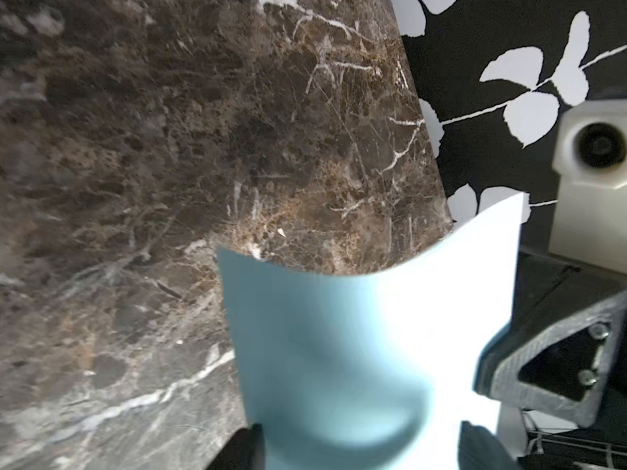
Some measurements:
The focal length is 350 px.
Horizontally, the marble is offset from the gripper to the left.
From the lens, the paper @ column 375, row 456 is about 9 cm away.
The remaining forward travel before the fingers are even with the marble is 16 cm.
